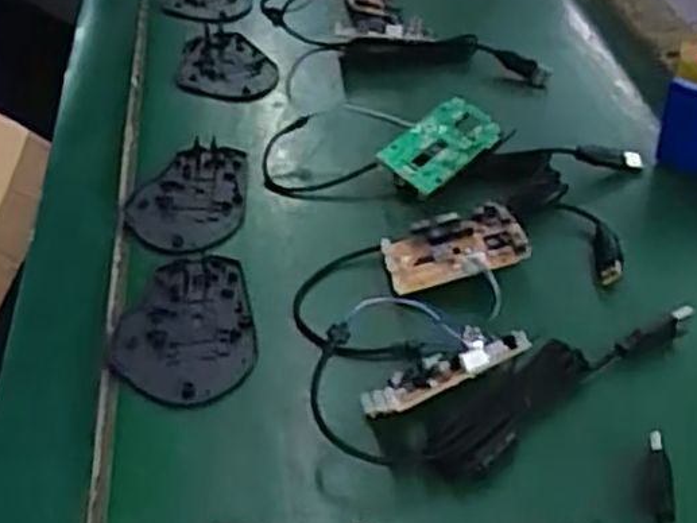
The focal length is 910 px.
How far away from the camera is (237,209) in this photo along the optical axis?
22.98 inches

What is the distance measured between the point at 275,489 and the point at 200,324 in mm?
121

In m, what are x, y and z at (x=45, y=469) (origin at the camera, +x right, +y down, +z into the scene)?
(-0.148, 0.102, 0.449)

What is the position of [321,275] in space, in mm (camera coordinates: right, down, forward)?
(-15, 8, 523)

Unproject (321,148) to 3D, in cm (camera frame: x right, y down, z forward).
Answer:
(-1.8, -7.7, 62.1)

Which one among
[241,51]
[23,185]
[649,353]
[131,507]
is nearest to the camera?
[131,507]

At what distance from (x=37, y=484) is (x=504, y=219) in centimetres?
28.7

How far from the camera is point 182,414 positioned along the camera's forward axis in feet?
1.458

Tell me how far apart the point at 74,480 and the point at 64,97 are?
0.393 metres

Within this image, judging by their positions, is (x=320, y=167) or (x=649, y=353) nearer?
(x=649, y=353)

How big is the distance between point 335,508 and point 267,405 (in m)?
0.068

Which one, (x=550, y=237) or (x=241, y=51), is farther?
(x=241, y=51)

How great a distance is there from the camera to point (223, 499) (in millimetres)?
404

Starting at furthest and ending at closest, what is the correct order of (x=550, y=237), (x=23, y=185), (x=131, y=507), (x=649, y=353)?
1. (x=23, y=185)
2. (x=550, y=237)
3. (x=649, y=353)
4. (x=131, y=507)

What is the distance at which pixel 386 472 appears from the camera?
16.20 inches

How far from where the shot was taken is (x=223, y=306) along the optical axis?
50.3cm

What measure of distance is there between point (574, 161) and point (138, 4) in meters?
0.502

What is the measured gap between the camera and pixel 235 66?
74.7 cm

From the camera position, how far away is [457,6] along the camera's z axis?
871mm

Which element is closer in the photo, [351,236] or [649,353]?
[649,353]

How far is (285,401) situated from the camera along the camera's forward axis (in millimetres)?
451

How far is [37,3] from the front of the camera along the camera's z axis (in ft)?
3.866

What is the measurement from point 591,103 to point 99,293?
410 millimetres
